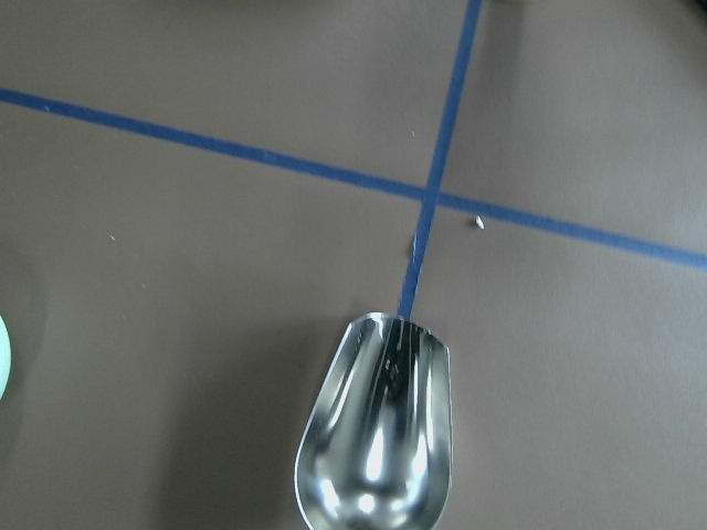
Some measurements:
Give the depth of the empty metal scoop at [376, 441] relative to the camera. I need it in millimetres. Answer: About 327 millimetres.
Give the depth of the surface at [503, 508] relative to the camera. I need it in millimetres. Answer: About 353 millimetres.
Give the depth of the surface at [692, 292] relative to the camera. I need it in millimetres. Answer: About 366 millimetres.
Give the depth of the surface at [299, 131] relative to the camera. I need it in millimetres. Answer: About 372 millimetres.
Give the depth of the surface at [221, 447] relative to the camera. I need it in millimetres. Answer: About 354 millimetres.
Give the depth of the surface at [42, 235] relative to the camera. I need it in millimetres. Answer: About 365 millimetres.
